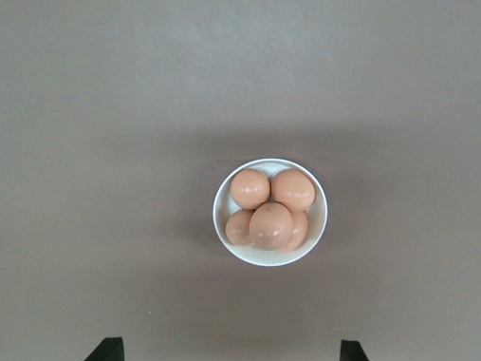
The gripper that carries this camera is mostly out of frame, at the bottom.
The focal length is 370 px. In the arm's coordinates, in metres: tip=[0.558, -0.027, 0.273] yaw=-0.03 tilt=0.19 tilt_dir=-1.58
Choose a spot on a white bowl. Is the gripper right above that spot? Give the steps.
White bowl: at (224, 207)
Spot straight below the gripper: (245, 206)
Offset right in the image ≈ -0.024 m
Offset up in the image ≈ -0.008 m
Image right, in the arm's axes = (cos(yaw), sin(yaw)) = (cos(-0.03), sin(-0.03)) = (1.000, -0.030)
Image up, in the arm's axes = (-sin(yaw), cos(yaw)) = (0.030, 1.000)
Move = offset right * image right + offset up * image up = -0.024 * (1.000, -0.030) + (-0.008) * (0.030, 1.000) = (-0.024, -0.007) m
New position = tip + move = (0.558, -0.027) + (-0.024, -0.007) = (0.534, -0.034) m
Length of the move = sqrt((-0.024)^2 + (-0.007)^2) = 0.025 m
Lined up (within 0.02 m)? 0.025 >= 0.02, so no
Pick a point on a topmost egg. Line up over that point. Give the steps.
Topmost egg: at (249, 188)
Spot straight below the gripper: (245, 206)
Offset right in the image ≈ 0.005 m
Offset up in the image ≈ 0.018 m
Image right, in the arm's axes = (cos(yaw), sin(yaw)) = (cos(-0.03), sin(-0.03)) = (1.000, -0.030)
Image up, in the arm's axes = (-sin(yaw), cos(yaw)) = (0.030, 1.000)
Move = offset right * image right + offset up * image up = 0.005 * (1.000, -0.030) + 0.018 * (0.030, 1.000) = (0.006, 0.018) m
New position = tip + move = (0.558, -0.027) + (0.006, 0.018) = (0.564, -0.009) m
Length of the move = sqrt(0.006^2 + 0.018^2) = 0.019 m
Lined up to begin with (within 0.02 m)? 0.019 < 0.02, so yes
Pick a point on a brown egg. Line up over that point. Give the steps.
Brown egg: at (270, 227)
Spot straight below the gripper: (245, 206)
Offset right in the image ≈ 0.026 m
Offset up in the image ≈ -0.018 m
Image right, in the arm's axes = (cos(yaw), sin(yaw)) = (cos(-0.03), sin(-0.03)) = (1.000, -0.030)
Image up, in the arm's axes = (-sin(yaw), cos(yaw)) = (0.030, 1.000)
Move = offset right * image right + offset up * image up = 0.026 * (1.000, -0.030) + (-0.018) * (0.030, 1.000) = (0.025, -0.019) m
New position = tip + move = (0.558, -0.027) + (0.025, -0.019) = (0.583, -0.046) m
Length of the move = sqrt(0.025^2 + (-0.019)^2) = 0.031 m
Lined up to begin with (within 0.02 m)? 0.031 >= 0.02, so no
